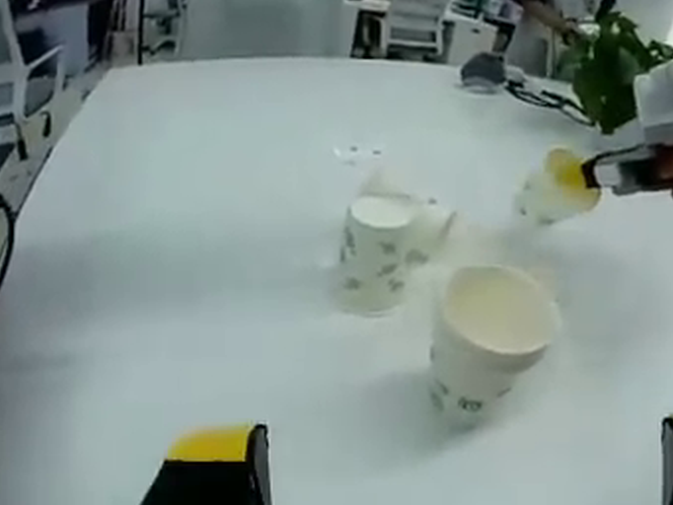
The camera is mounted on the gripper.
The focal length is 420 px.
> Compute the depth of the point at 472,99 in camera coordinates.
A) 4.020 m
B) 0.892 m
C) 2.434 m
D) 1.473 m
B) 0.892 m
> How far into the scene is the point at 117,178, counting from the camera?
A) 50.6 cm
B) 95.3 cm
A) 50.6 cm
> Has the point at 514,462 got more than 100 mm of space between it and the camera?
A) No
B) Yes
B) Yes
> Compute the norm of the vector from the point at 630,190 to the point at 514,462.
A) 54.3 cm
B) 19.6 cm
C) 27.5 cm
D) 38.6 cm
C) 27.5 cm
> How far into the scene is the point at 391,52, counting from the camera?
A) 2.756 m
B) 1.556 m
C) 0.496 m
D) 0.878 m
A) 2.756 m
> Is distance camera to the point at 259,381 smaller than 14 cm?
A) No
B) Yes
A) No
